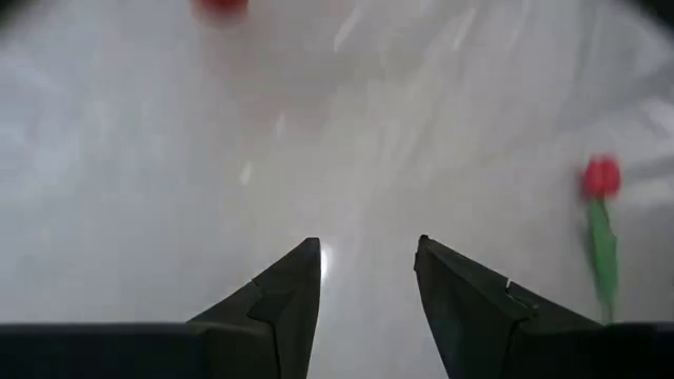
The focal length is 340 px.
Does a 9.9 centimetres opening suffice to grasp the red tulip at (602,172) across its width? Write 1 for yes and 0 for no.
1

